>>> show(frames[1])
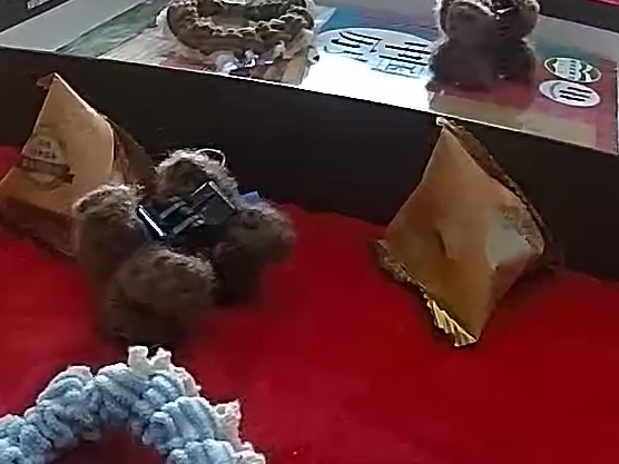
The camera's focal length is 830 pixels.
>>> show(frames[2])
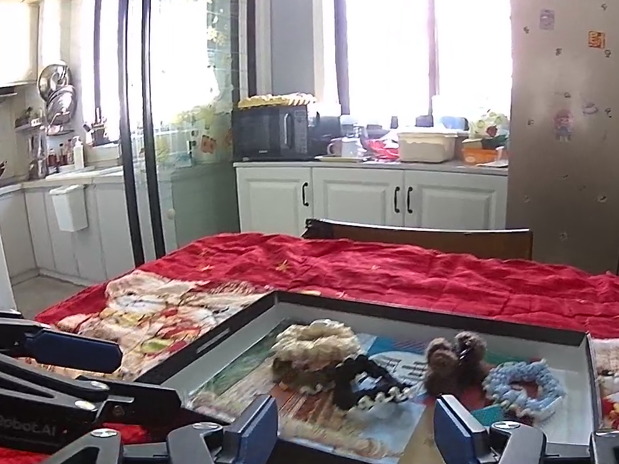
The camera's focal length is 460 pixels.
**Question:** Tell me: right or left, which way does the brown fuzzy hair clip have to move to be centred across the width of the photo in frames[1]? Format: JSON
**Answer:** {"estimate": "right"}

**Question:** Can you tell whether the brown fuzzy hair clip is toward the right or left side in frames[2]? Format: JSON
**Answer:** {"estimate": "right"}

